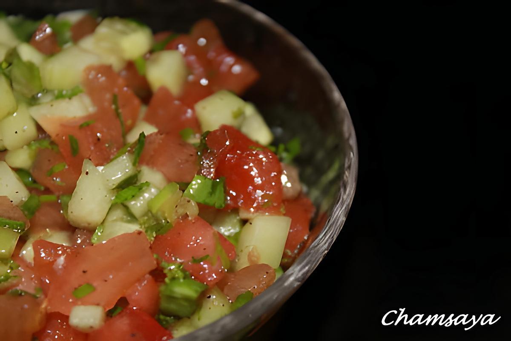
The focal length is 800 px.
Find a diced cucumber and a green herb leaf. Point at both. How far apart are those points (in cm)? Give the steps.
Diced cucumber: pixel (89, 198), depth ≈ 16.3 cm
Green herb leaf: pixel (118, 113), depth ≈ 18.6 cm
Difference across the image ≈ 1.9 cm
Depth difference = 18.6 - 16.3 = 2.3 cm
Straight-line distance = sqrt(difference across the image^2 + depth difference^2) = sqrt(1.9^2 + 2.3^2) = 3.0 cm
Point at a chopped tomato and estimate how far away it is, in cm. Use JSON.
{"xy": [101, 272], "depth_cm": 15.1}
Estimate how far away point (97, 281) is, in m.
0.15
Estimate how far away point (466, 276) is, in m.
0.19
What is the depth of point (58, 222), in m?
0.17
